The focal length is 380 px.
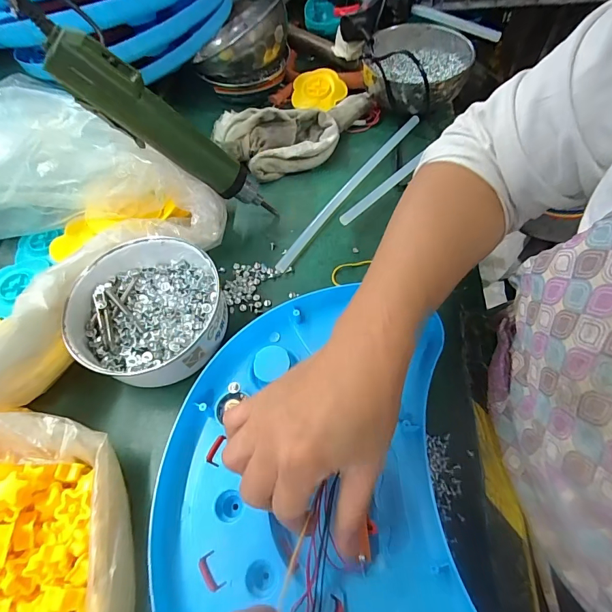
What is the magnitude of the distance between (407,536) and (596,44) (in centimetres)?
32.4

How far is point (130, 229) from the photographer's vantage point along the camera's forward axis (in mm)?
386

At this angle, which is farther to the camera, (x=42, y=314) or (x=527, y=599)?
(x=42, y=314)

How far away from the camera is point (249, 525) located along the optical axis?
0.276 meters

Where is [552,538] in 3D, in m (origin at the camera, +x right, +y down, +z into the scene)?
(0.169, 0.160, 0.263)

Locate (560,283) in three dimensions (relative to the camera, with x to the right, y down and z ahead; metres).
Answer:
(0.149, -0.013, 0.224)

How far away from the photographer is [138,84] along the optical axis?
0.320m

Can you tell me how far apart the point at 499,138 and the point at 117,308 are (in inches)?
14.21

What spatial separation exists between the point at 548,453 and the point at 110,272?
15.55 inches

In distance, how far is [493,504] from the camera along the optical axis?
0.982 feet

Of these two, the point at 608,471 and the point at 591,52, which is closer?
the point at 608,471

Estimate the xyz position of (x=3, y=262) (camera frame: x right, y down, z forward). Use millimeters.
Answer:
(-351, -51, 444)

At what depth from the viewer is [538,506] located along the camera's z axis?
10.72 inches

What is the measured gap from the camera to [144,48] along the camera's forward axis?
45.2 centimetres

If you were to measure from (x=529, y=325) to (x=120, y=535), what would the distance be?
321 mm

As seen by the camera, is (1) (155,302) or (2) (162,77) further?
(2) (162,77)

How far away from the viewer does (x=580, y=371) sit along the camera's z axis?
0.656ft

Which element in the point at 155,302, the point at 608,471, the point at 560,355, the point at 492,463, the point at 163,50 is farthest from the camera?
the point at 163,50

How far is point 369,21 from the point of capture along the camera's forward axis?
498mm

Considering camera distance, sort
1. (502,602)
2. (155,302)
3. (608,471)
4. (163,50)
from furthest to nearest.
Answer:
(163,50)
(155,302)
(502,602)
(608,471)

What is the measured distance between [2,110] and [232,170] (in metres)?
0.232

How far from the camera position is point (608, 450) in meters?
0.183

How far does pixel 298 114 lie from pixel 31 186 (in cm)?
31.4
